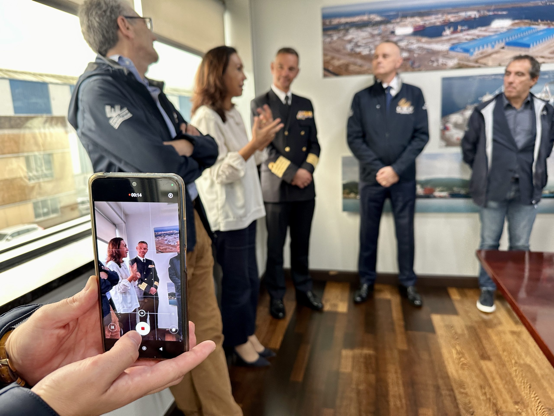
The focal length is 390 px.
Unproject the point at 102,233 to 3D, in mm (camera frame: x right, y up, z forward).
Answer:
(-338, -49, 763)

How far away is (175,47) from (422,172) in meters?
2.08

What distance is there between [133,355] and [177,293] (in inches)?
6.3

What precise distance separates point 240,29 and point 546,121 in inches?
92.7

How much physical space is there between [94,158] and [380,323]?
2159mm

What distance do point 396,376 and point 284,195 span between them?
4.39ft

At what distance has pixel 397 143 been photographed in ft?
9.44

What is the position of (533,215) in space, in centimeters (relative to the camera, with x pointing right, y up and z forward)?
(180, -5, 275)

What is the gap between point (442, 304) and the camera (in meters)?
2.97

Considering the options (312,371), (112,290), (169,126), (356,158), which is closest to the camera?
(112,290)

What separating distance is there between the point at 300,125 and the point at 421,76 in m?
1.07

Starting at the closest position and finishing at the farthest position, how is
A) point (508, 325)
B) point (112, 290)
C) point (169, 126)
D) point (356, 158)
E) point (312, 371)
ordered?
point (112, 290)
point (169, 126)
point (312, 371)
point (508, 325)
point (356, 158)

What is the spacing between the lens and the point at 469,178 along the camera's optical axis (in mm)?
3121

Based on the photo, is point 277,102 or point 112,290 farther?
point 277,102

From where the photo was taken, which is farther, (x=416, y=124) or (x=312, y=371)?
(x=416, y=124)

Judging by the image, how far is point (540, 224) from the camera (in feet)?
9.92

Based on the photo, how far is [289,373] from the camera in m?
2.19

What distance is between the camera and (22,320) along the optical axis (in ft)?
2.40

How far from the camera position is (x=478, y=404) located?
1.87 m

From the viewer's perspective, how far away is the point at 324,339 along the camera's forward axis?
2510 mm

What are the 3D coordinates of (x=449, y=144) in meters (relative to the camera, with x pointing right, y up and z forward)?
(1.36, 0.50, 3.11)

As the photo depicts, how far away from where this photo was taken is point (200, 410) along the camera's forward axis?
1.65 meters
